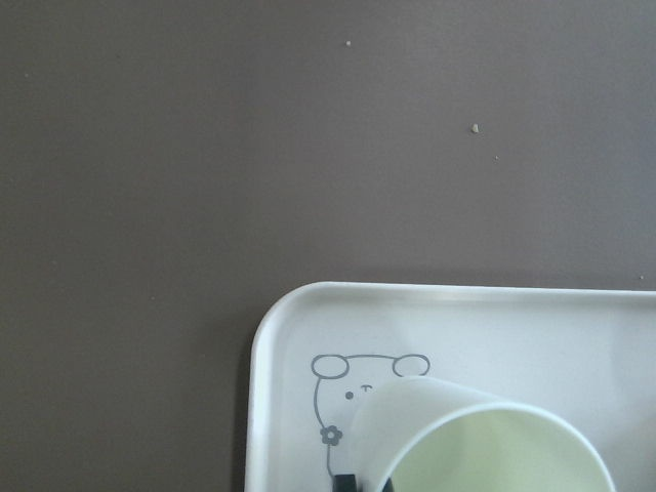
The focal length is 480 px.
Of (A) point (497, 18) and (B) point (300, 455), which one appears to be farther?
(A) point (497, 18)

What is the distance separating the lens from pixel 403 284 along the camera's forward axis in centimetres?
23.8

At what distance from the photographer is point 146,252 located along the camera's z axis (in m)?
0.223

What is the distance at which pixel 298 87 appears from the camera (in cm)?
24.0

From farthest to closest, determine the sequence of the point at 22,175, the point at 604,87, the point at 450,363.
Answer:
the point at 604,87 > the point at 450,363 > the point at 22,175

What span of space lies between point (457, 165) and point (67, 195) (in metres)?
0.192

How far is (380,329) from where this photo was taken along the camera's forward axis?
239 mm

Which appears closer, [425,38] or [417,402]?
[417,402]

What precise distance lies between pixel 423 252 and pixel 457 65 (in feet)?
0.337

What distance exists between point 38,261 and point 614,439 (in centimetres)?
30.6

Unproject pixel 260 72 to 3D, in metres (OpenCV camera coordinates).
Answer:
(-0.034, -0.088, 0.237)

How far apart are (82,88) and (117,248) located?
77mm

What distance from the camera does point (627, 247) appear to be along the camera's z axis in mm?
267

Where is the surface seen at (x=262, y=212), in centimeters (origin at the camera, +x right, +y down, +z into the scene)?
(-3.2, -1.8, 23.4)

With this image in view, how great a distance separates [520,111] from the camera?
0.260 metres

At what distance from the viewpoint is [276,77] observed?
0.238 metres

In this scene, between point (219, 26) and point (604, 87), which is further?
point (604, 87)

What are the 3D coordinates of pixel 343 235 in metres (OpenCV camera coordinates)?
(0.008, -0.007, 0.240)

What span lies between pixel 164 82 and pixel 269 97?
5.0 cm

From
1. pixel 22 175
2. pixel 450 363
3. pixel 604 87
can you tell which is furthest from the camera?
pixel 604 87

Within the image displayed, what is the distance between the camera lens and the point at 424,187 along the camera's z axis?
24.8cm

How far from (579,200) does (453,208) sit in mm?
74

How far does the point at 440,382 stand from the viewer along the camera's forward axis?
0.793 feet
